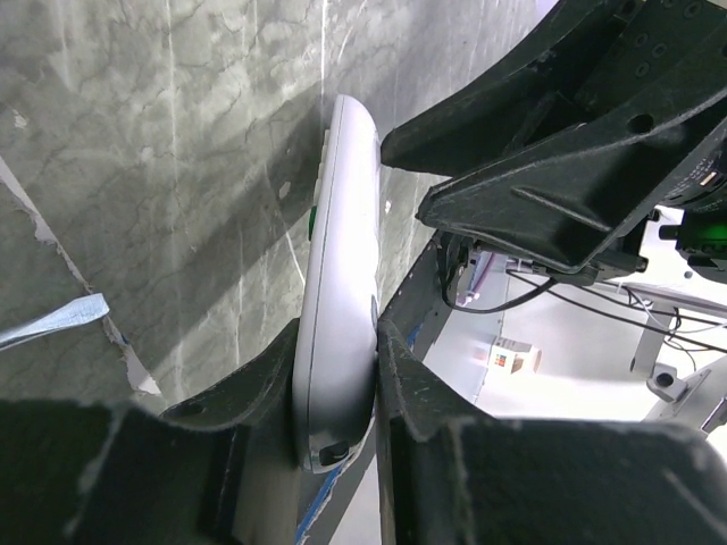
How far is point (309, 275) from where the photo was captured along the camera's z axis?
11.7cm

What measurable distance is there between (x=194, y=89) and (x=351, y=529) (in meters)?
0.338

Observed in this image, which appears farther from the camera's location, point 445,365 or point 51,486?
point 445,365

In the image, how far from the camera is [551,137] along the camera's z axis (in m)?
0.159

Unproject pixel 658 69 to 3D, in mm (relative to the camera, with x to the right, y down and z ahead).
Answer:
(115, -80, 171)

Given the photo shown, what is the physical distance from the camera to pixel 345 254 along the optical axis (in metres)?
0.121

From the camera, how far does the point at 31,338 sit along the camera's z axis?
106 millimetres

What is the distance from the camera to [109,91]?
4.33 inches

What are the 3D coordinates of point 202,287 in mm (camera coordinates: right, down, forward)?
(-55, 4, 154)

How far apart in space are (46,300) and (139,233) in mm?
29

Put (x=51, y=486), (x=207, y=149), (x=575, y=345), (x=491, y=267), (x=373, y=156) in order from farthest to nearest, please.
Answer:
(x=575, y=345) → (x=491, y=267) → (x=373, y=156) → (x=207, y=149) → (x=51, y=486)

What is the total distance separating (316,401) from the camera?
0.094 m

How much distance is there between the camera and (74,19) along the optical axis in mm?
99

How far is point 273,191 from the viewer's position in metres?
0.176

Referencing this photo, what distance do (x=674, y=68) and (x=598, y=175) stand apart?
0.041 m

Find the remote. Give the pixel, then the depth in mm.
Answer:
(341, 250), 121 mm

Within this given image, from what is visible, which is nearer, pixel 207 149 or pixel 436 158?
pixel 207 149

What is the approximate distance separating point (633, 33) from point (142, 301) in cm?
21.1
